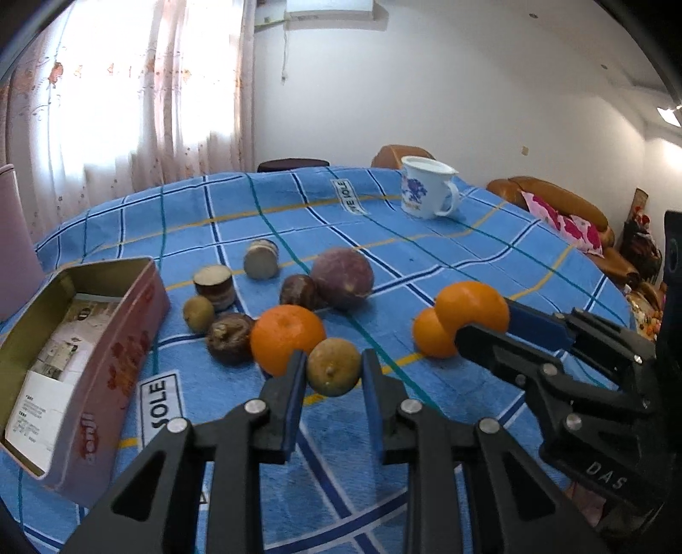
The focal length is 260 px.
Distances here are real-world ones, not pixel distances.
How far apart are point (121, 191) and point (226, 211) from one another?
103.9cm

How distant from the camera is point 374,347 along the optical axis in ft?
0.600

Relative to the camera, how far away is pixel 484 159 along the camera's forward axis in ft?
6.873

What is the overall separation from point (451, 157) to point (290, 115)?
1631mm

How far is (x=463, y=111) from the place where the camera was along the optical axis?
6.073 feet

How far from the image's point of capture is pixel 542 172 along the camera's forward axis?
202.7 centimetres

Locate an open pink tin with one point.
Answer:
[64, 362]

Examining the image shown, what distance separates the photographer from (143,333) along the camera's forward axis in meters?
0.155

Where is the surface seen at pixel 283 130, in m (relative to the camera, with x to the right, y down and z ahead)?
(-0.487, -1.559, 2.147)

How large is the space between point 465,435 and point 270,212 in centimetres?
39.3

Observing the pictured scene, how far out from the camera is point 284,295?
190mm

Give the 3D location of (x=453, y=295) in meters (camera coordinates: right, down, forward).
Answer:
(0.059, 0.002, 0.118)

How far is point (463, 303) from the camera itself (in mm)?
114

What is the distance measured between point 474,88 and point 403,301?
9.216ft

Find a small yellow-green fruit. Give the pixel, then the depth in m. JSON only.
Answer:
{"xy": [333, 367], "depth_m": 0.107}

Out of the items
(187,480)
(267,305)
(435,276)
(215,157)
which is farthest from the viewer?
(215,157)

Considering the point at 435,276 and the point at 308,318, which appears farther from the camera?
the point at 435,276

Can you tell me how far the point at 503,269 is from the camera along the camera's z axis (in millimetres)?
292

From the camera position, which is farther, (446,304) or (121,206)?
(121,206)

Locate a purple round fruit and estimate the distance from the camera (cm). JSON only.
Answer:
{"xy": [342, 278], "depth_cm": 19.1}
